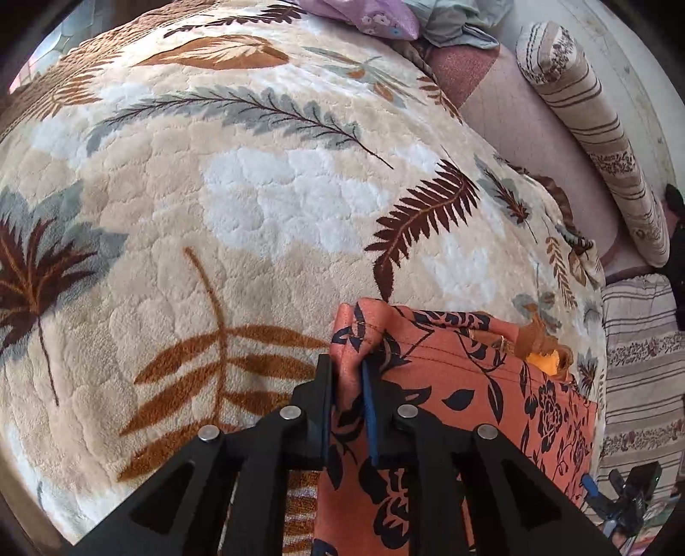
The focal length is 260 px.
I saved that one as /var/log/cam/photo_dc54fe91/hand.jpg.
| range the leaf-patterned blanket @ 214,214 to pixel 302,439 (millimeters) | 115 |
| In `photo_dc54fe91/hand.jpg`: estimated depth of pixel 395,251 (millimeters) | 173 |
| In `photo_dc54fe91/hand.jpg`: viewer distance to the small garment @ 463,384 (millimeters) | 134 |
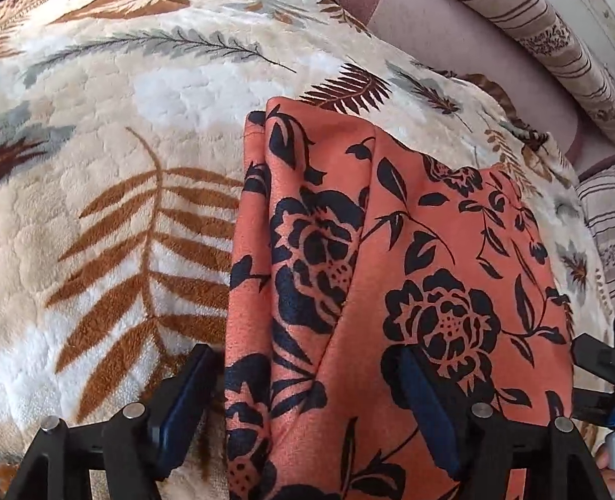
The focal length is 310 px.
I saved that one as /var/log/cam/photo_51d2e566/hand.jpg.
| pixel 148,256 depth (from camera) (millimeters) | 120 |
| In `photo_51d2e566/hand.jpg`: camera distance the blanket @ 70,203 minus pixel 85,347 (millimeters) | 24 |
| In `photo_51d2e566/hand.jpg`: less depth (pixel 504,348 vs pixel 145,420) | pixel 145,420 |
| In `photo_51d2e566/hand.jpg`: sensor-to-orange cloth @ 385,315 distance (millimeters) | 114 |
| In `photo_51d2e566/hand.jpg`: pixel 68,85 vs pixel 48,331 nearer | pixel 48,331 |
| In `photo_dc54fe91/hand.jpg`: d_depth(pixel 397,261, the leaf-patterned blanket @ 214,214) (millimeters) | 50 |
